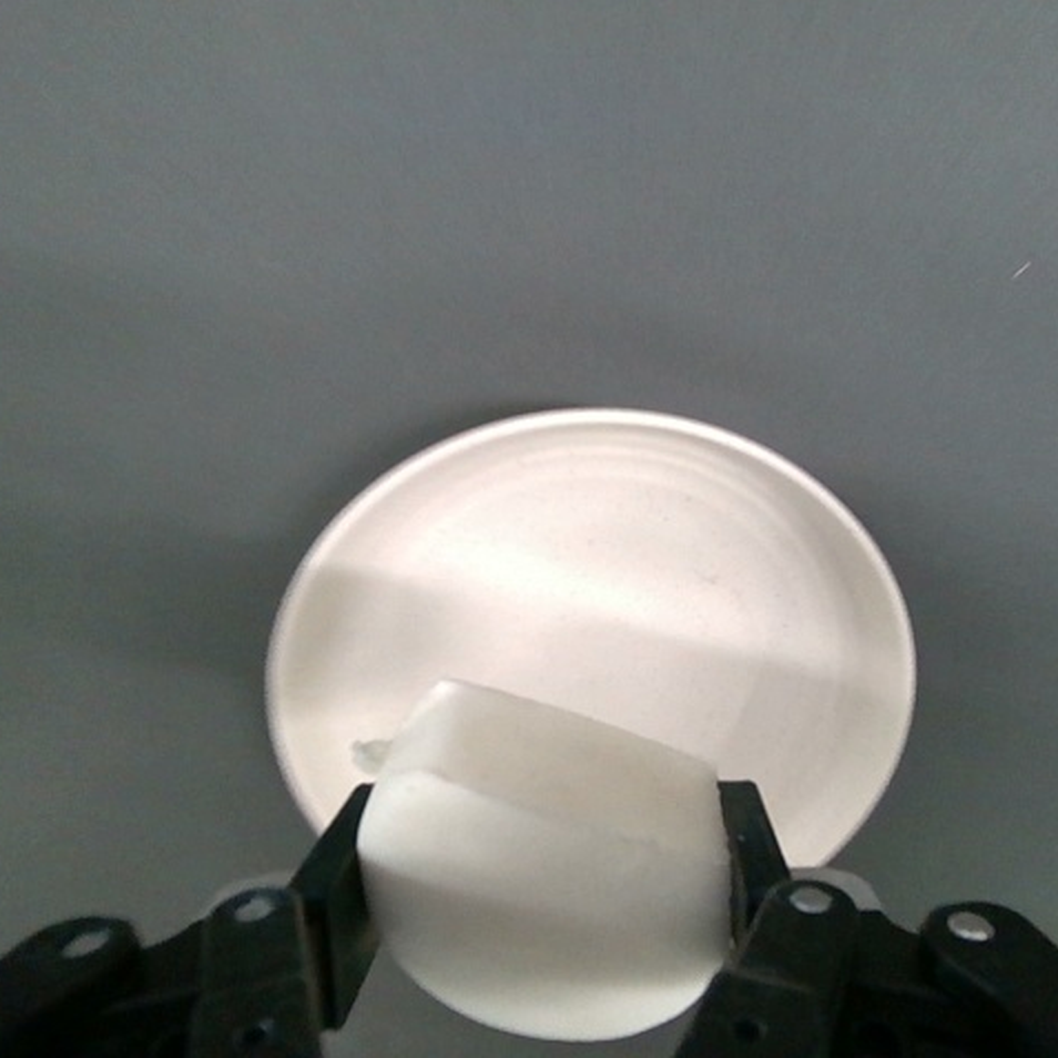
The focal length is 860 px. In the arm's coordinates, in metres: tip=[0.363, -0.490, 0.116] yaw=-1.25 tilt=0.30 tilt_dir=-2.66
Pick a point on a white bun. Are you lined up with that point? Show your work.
White bun: at (531, 815)
Going straight down, the gripper lands at: (558, 860)
Gap right in the image ≈ -0.003 m
Gap up in the image ≈ 0.036 m
Image right, in the arm's axes = (cos(yaw), sin(yaw)) = (cos(-1.25), sin(-1.25)) = (0.315, -0.949)
Image up, in the arm's axes = (-sin(yaw), cos(yaw)) = (0.949, 0.315)
Move = gap right × image right + gap up × image up = -0.003 × (0.315, -0.949) + 0.036 × (0.949, 0.315) = (0.033, 0.014) m
Goal = tip + move = (0.363, -0.490) + (0.033, 0.014) = (0.396, -0.476) m
Length of the move = √(0.033² + 0.014²) = 0.036 m
Lined up (within 0.02 m)? 0.036 ≥ 0.02, so no
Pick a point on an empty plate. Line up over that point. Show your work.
Empty plate: at (631, 568)
Going straight down, the gripper lands at: (558, 860)
Gap right in the image ≈ 0.022 m
Gap up in the image ≈ 0.007 m
Image right, in the arm's axes = (cos(yaw), sin(yaw)) = (cos(-1.25), sin(-1.25)) = (0.315, -0.949)
Image up, in the arm's axes = (-sin(yaw), cos(yaw)) = (0.949, 0.315)
Move = gap right × image right + gap up × image up = 0.022 × (0.315, -0.949) + 0.007 × (0.949, 0.315) = (0.014, -0.019) m
Goal = tip + move = (0.363, -0.490) + (0.014, -0.019) = (0.377, -0.509) m
Length of the move = √(0.014² + (-0.019)²) = 0.024 m
Already lined up (within 0.02 m)? 0.024 ≥ 0.02, so no
